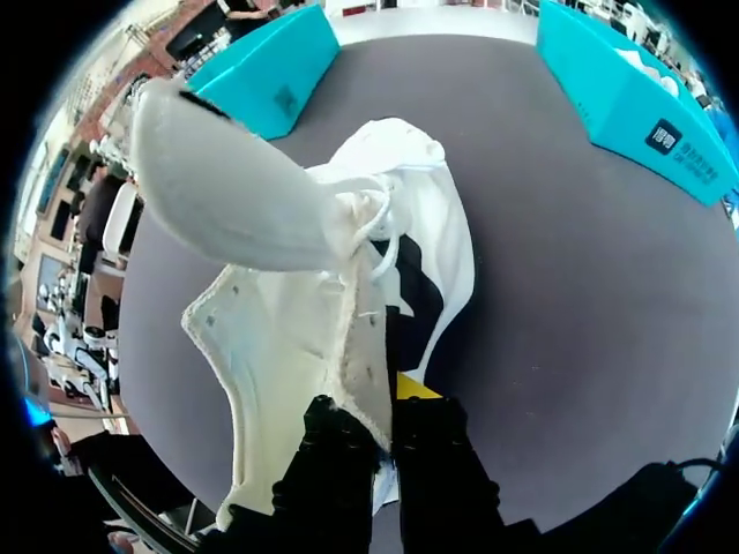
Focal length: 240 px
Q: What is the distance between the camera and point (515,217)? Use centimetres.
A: approximately 19 cm
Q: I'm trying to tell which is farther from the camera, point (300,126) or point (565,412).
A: point (300,126)
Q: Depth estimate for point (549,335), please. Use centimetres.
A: approximately 17 cm
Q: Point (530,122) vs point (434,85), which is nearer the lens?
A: point (530,122)
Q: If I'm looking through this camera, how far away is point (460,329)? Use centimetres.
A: approximately 19 cm
